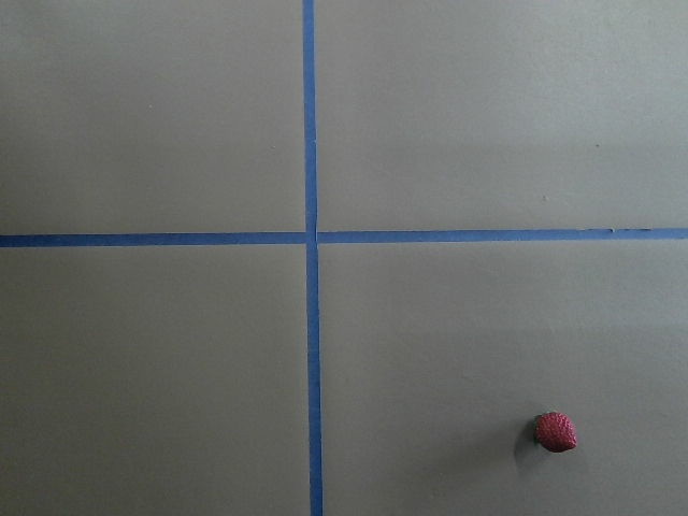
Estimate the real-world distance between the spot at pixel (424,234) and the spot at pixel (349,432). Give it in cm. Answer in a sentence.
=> They're about 17.5 cm apart.
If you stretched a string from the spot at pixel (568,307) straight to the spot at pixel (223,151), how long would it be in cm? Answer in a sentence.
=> My estimate is 32.3 cm.
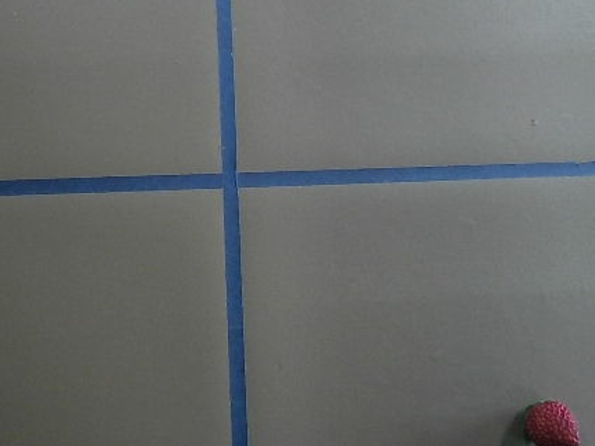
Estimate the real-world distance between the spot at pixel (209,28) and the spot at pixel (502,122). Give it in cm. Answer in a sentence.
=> They're about 20.5 cm apart.
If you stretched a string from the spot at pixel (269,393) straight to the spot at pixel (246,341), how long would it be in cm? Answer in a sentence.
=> My estimate is 3.5 cm.
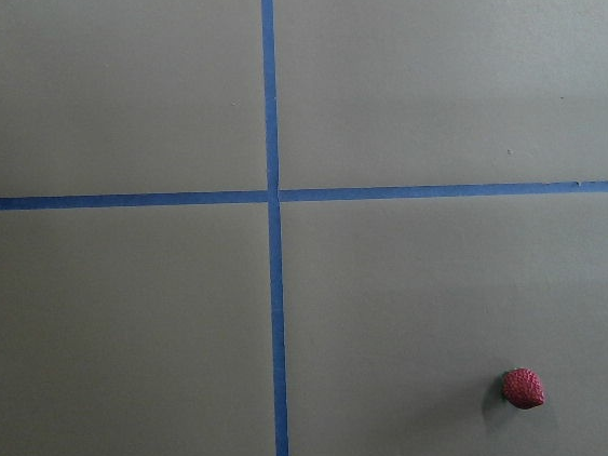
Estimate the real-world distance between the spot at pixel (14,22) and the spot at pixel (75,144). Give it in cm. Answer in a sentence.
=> They're about 11.6 cm apart.
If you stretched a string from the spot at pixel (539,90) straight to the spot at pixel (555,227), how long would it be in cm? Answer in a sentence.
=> My estimate is 12.2 cm.
